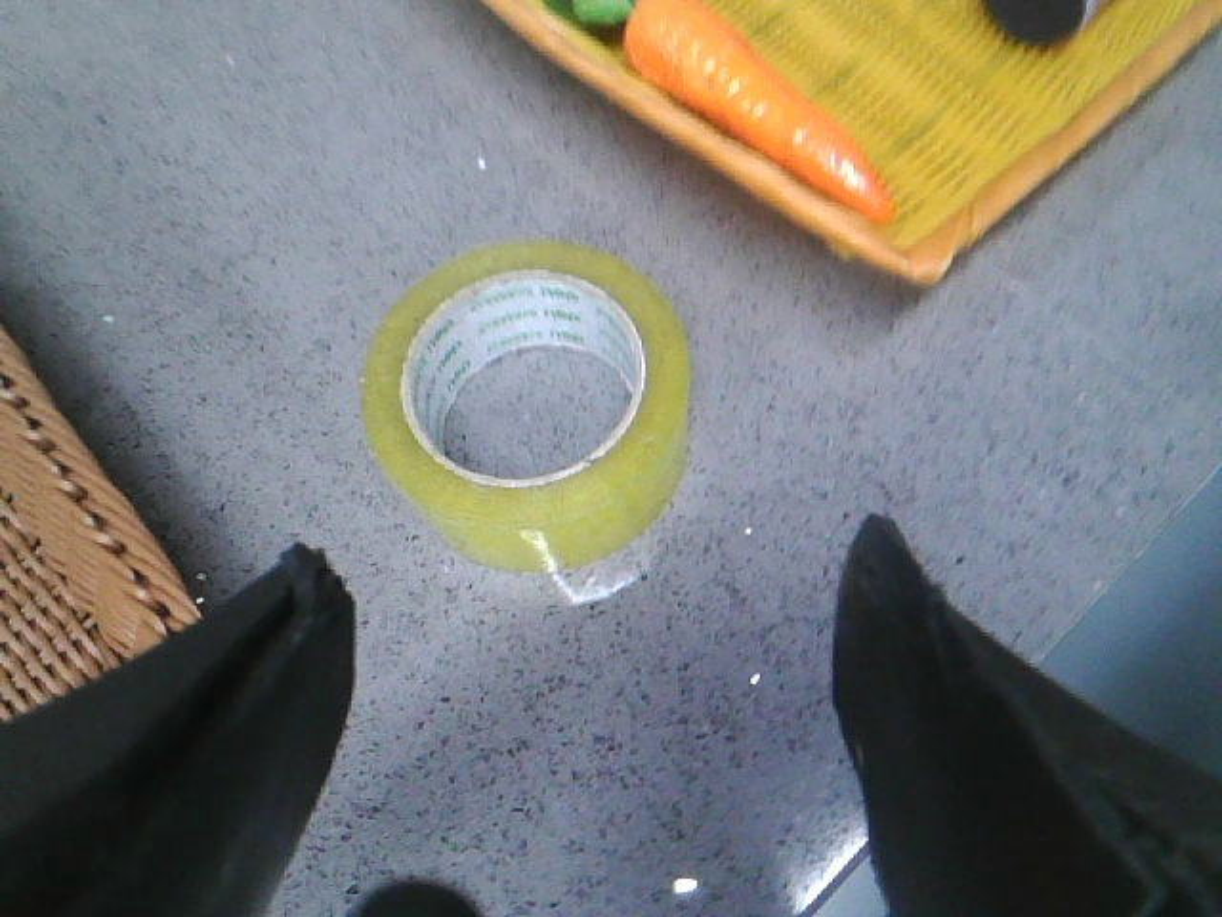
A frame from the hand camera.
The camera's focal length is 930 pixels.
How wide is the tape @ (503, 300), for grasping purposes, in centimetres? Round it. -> approximately 11 cm
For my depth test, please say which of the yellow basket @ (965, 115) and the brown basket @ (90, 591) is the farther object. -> the yellow basket
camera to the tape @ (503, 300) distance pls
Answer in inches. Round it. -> approximately 13 in
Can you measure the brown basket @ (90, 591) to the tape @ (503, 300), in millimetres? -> approximately 166 mm
